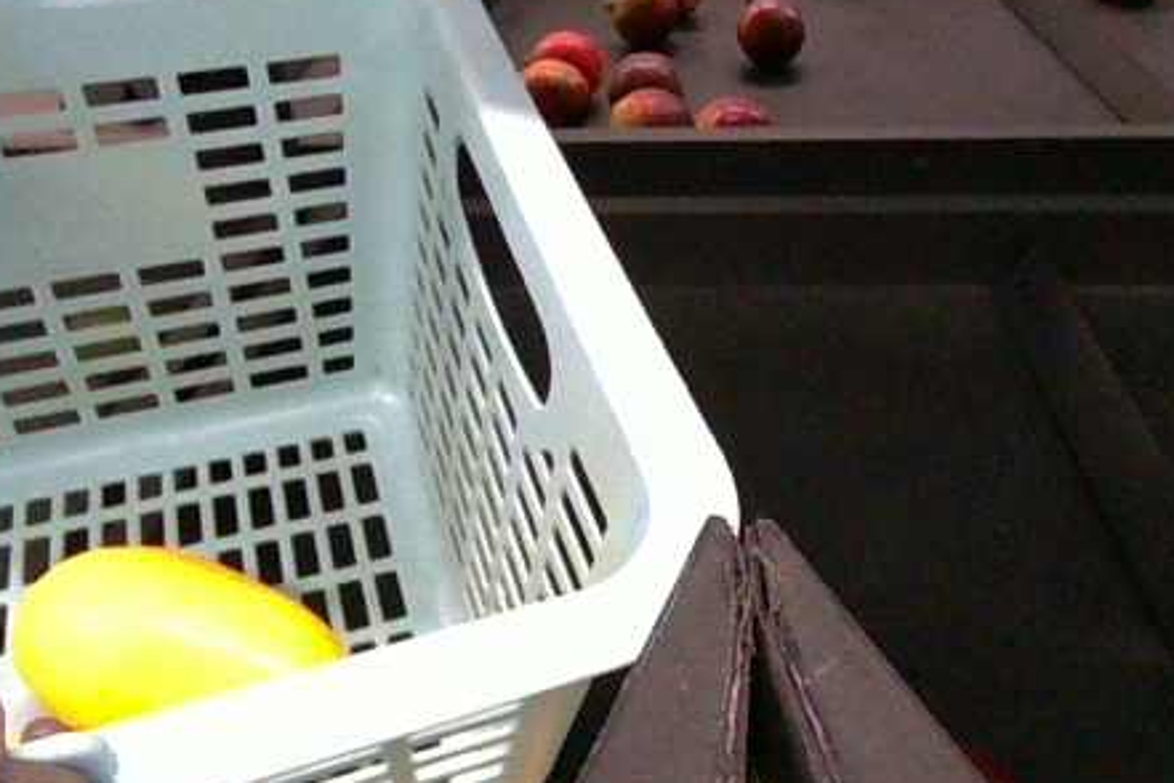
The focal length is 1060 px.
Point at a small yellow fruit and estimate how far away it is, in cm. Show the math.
Pixel: (129, 632)
Edge pixels: (13, 659), (273, 590)
Apparent size = √((273 - 13)² + (659 - 590)²) = 269 px
Physical size ≈ 8.2 cm
Distance from the camera = focal length × physical size / apparent size = 1060 × 8.2 / 269 = 32.3 cm
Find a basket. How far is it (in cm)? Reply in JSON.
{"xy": [153, 238], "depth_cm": 39.0}
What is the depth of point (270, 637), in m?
0.330
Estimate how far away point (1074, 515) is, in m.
0.647
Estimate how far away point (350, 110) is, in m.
0.389
